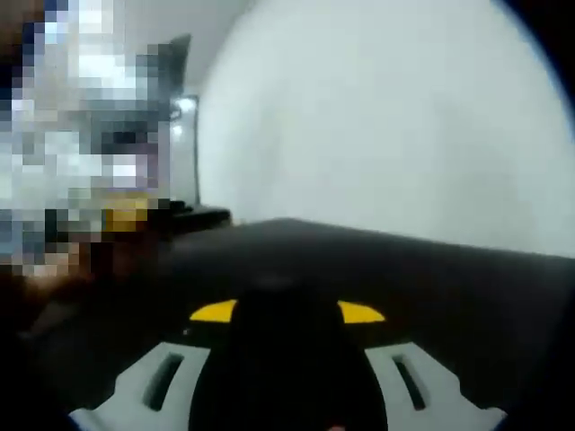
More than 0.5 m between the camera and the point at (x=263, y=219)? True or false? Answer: True
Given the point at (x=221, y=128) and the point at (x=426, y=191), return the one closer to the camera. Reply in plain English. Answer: The point at (x=426, y=191) is nearer the lens.
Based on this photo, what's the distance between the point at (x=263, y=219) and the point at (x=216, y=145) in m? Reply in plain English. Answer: Approximately 0.86 m.
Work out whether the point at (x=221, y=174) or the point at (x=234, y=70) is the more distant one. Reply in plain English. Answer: The point at (x=221, y=174) sits farther back.
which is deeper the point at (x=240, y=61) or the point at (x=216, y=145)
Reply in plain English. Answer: It would be the point at (x=216, y=145).
